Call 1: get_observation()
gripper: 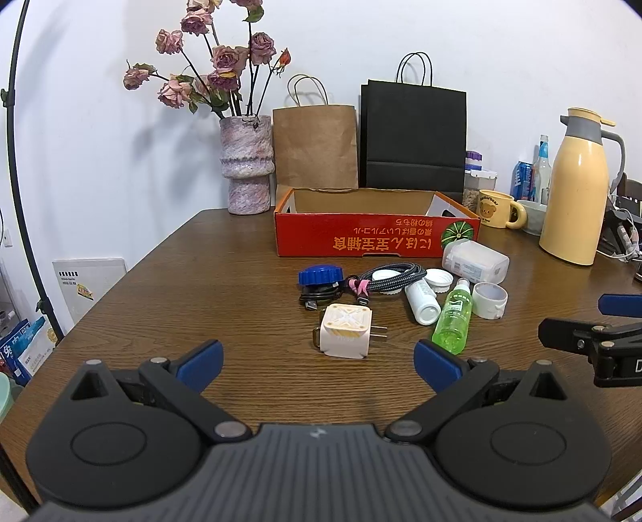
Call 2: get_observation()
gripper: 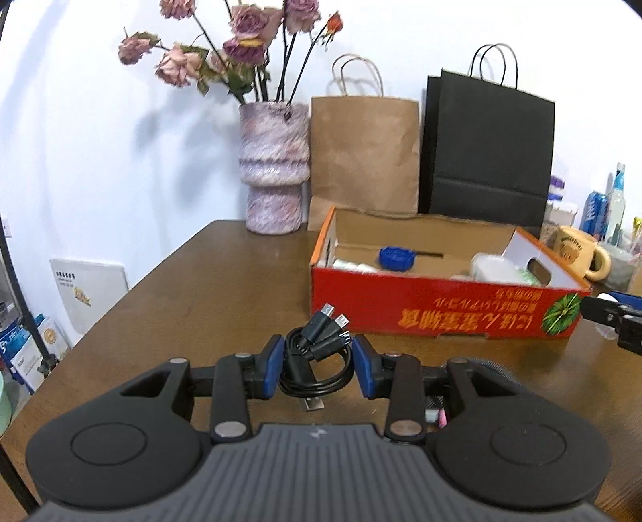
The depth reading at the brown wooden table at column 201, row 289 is 36.8 cm.
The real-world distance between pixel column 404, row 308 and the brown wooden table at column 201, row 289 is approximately 25.3 cm.
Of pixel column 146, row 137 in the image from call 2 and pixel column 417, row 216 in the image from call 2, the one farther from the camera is pixel column 146, row 137 in the image from call 2.
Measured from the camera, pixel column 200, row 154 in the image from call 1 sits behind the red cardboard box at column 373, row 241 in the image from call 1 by 30.1 cm.
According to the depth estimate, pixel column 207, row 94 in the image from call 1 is 60.3 cm from the camera.
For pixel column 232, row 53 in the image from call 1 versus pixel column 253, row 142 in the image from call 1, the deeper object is pixel column 253, row 142 in the image from call 1.
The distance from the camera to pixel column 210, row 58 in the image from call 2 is 43.5 cm.
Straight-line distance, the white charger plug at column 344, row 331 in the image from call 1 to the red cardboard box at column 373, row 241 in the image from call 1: 23.4 cm.
